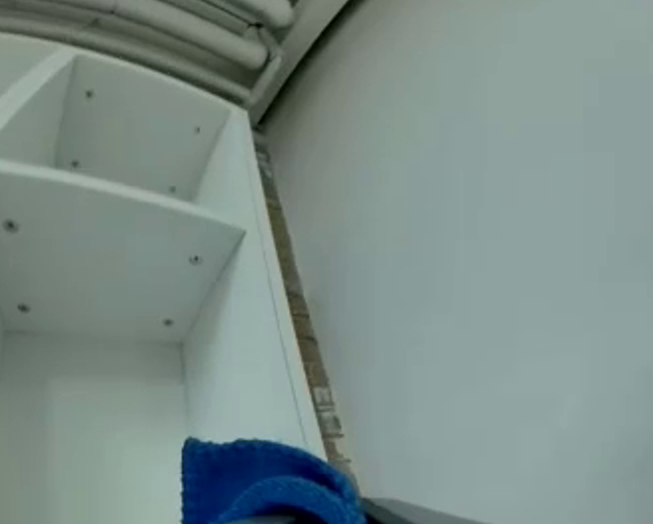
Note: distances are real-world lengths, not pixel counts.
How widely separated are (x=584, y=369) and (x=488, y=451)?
0.623 feet

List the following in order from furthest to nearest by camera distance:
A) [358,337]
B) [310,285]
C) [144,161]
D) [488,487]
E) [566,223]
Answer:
[310,285]
[358,337]
[144,161]
[566,223]
[488,487]

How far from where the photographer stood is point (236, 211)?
378 mm

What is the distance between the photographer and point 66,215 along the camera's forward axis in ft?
0.773

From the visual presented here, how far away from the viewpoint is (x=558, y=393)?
0.331 m

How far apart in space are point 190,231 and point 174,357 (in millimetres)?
220

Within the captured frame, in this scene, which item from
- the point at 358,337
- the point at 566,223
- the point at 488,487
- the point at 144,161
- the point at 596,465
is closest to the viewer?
the point at 596,465

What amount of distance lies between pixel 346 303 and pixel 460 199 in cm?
32.6

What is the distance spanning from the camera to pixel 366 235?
2.329ft

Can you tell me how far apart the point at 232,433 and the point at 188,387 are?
0.149 m

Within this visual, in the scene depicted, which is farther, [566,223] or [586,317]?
[566,223]

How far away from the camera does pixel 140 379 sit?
35.8cm

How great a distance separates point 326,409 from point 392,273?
1.070 ft

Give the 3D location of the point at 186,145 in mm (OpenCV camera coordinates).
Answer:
(-246, -220, 536)

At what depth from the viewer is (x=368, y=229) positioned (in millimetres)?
713

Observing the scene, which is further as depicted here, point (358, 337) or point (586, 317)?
point (358, 337)

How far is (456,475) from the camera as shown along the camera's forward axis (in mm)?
382

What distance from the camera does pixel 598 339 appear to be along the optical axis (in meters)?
0.318

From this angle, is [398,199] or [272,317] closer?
[272,317]

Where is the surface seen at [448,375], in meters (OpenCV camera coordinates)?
(0.208, 0.182, 0.461)

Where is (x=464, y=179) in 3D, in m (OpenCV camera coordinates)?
(0.256, -0.167, 0.563)

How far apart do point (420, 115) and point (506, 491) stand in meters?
0.775

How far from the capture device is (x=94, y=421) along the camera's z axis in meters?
0.286
